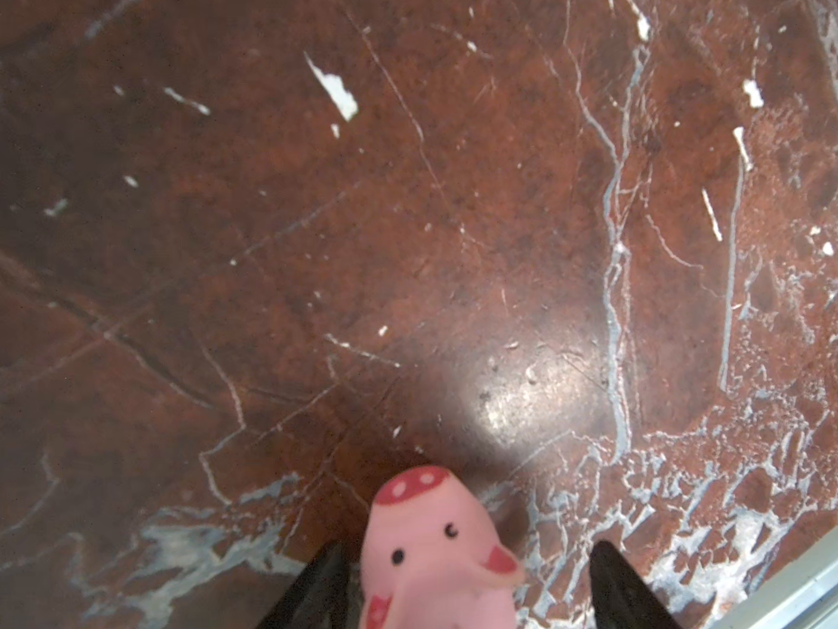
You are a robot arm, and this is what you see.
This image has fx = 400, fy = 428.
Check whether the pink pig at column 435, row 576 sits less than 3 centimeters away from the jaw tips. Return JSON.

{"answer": true}

